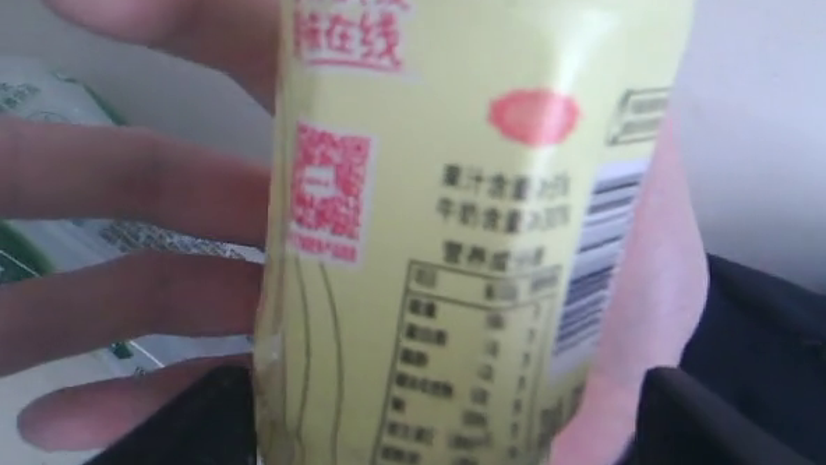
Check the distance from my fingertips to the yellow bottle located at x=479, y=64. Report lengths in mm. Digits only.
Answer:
67
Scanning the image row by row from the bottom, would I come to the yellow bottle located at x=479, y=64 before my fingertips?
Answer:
no
